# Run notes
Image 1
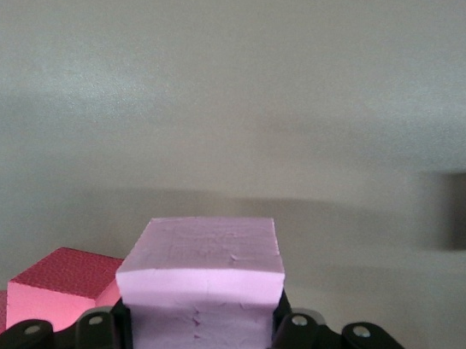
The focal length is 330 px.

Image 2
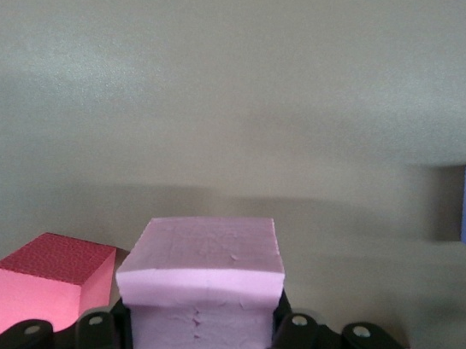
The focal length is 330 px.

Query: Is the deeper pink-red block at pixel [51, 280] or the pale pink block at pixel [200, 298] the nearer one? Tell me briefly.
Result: The pale pink block is closer to the camera.
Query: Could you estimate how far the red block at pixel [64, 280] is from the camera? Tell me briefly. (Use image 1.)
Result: Close to 8.7 in.
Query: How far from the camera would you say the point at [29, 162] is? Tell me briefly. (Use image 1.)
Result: Around 10.1 in.
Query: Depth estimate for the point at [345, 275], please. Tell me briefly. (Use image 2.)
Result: About 10.3 in.
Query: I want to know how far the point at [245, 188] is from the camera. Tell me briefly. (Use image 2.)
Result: 9.8 in, roughly.
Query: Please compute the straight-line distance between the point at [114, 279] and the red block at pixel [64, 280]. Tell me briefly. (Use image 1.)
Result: Estimated: 1.3 in.
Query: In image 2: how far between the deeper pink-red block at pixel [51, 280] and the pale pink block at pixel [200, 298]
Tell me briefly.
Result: They're about 5.2 in apart.
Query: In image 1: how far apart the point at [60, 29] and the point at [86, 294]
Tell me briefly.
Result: Around 7.4 in, point to point.
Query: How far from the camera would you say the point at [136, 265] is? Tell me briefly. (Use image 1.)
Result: Its depth is about 4.9 in.
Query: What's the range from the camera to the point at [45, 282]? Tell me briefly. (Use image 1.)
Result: 8.5 in.
